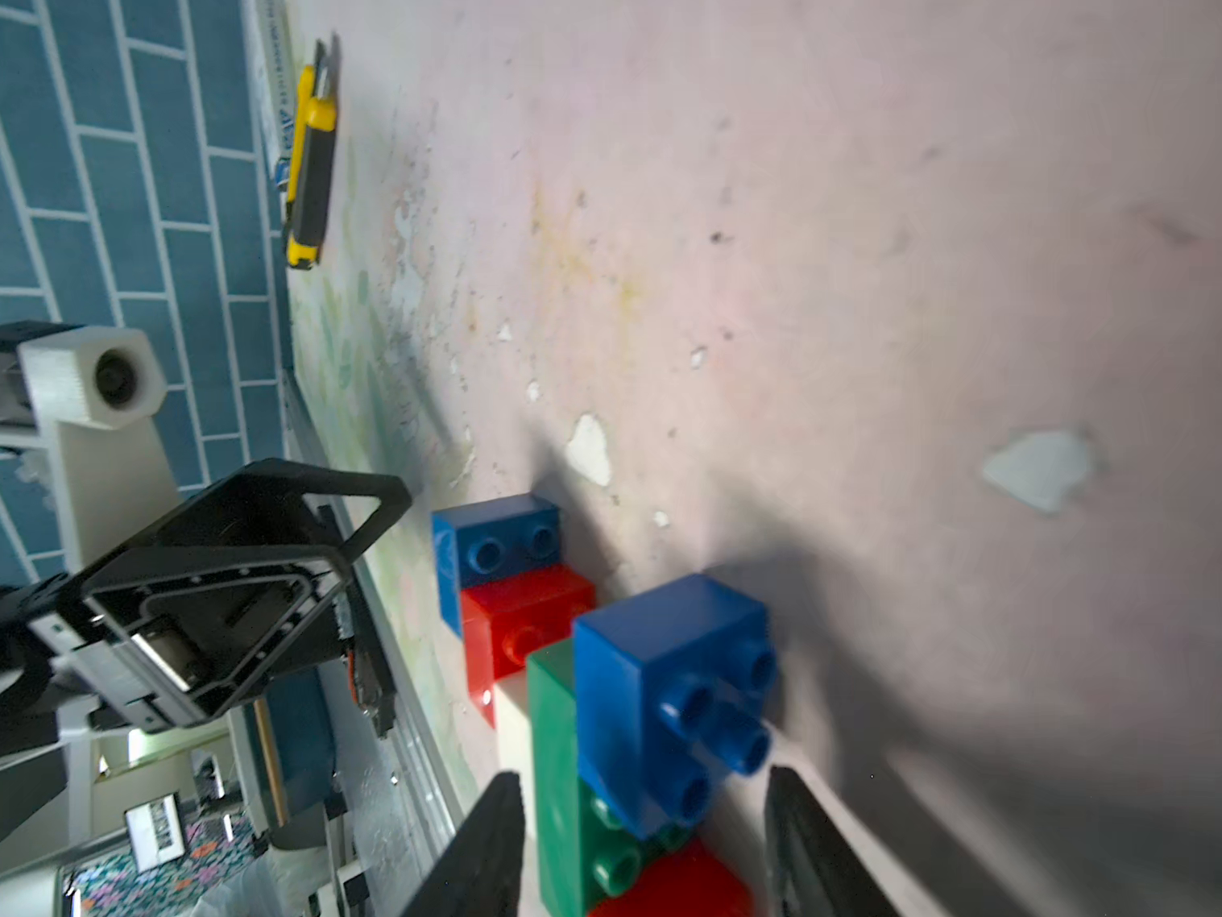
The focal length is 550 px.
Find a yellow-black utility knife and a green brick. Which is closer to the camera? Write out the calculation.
Yellow-black utility knife: pixel (312, 166), depth ≈ 30.5 cm
Green brick: pixel (553, 775), depth ≈ 11.6 cm
Comparison: 11.6 < 30.5
Answer: green brick
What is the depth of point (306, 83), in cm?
28.5
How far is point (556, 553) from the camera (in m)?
0.161
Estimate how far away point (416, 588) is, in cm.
29.4
